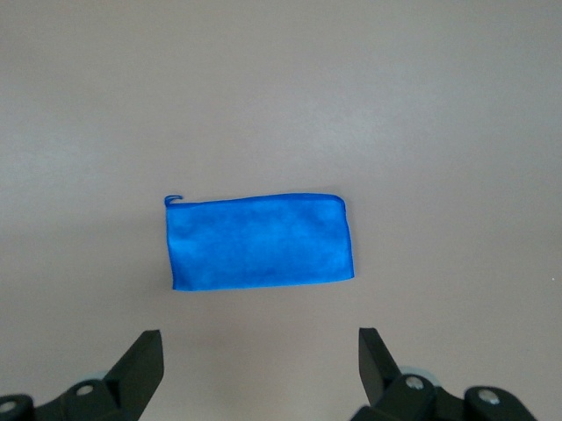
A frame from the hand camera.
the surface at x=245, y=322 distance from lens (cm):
58
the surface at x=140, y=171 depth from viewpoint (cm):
55
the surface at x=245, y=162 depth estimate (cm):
55
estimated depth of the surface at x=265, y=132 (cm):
54
